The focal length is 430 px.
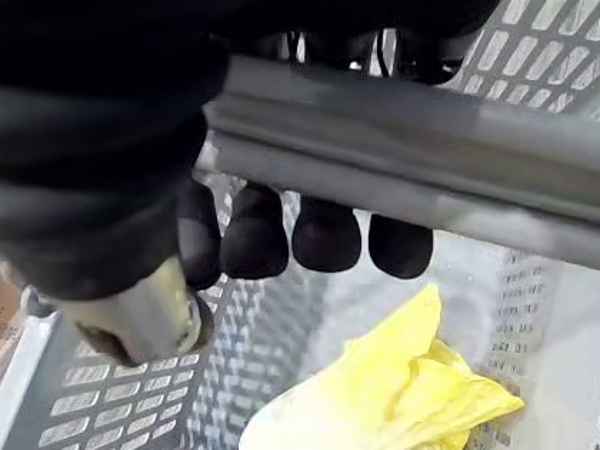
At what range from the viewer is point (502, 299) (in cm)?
34.8

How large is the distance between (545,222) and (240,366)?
0.303 metres

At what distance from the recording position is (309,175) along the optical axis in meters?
0.099

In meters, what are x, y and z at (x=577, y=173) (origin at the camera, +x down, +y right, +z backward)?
(-0.010, 0.056, -0.094)

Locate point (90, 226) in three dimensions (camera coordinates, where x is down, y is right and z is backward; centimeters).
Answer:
(0.0, -2.9, -5.8)

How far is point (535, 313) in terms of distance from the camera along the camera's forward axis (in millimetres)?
291

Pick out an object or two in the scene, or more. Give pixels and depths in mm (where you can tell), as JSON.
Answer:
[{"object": "pale yellow cabbage", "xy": [375, 409]}, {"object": "grey basket", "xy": [95, 423], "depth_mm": 232}]

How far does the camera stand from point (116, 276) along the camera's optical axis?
0.066 meters

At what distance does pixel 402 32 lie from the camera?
3.56 inches

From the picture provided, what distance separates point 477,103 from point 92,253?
3.03 inches

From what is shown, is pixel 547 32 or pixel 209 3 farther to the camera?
pixel 547 32

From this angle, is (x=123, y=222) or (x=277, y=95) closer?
(x=123, y=222)

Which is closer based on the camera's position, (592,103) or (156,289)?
(156,289)

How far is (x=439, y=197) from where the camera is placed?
0.326 ft

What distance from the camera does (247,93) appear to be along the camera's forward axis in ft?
0.284

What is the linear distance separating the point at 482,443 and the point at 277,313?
175 mm

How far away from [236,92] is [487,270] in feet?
1.100

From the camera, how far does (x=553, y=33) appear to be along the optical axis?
0.841 feet
